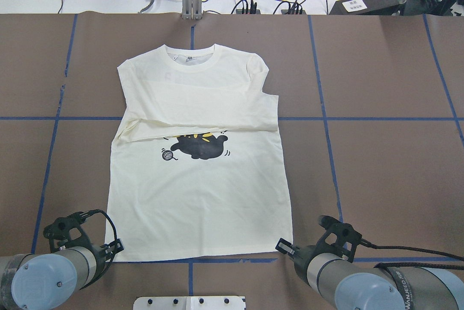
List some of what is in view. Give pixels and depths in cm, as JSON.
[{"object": "black power adapter box", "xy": [361, 7], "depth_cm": 111.7}, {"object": "aluminium frame post", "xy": [191, 9], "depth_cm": 98.9}]
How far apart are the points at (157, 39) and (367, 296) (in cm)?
90.9
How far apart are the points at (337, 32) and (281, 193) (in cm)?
61.3
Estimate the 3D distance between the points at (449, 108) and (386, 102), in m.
0.192
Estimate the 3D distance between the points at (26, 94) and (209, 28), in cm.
62.7
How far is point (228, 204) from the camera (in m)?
0.809
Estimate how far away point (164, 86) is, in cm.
93.2
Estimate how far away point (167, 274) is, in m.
0.746
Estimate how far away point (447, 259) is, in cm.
76.8
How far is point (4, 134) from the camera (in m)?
0.873
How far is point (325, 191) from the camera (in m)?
0.825
